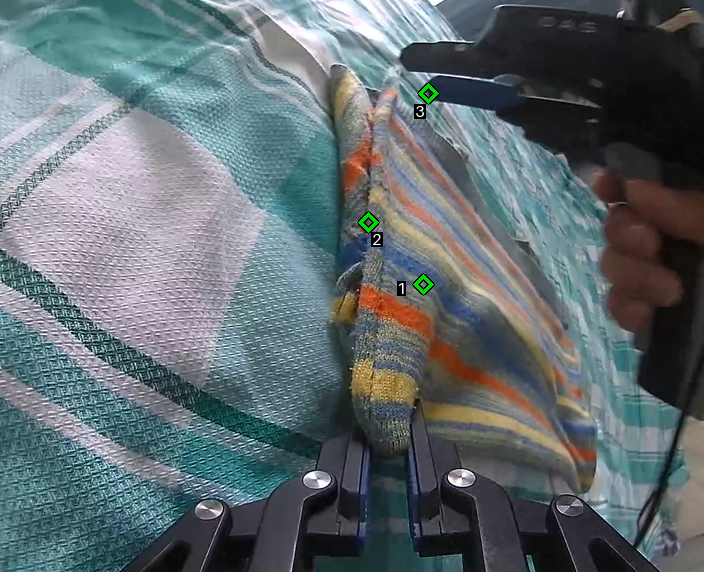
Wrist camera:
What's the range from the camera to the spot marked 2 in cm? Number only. 14
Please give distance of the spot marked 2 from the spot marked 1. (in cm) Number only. 4
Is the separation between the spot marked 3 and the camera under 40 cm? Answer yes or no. yes
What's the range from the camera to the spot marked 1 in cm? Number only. 15
